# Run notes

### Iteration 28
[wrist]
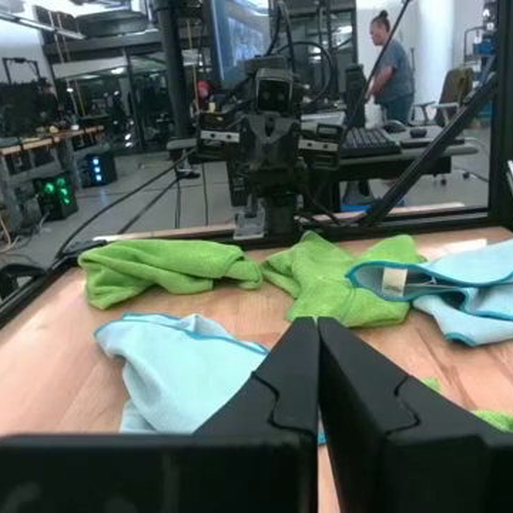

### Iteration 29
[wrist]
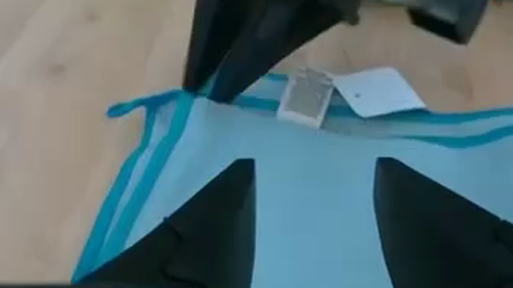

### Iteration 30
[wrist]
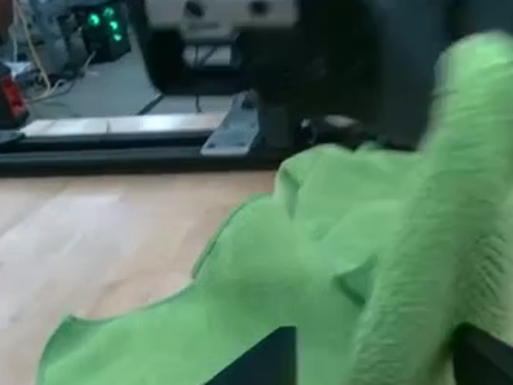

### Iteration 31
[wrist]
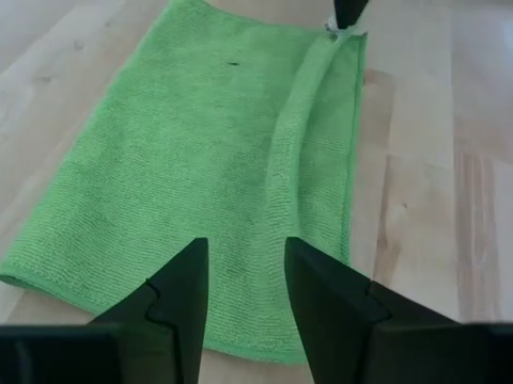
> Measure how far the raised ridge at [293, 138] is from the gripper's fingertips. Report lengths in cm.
15.6 centimeters
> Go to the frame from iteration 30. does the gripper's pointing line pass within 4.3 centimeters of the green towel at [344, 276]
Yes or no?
no
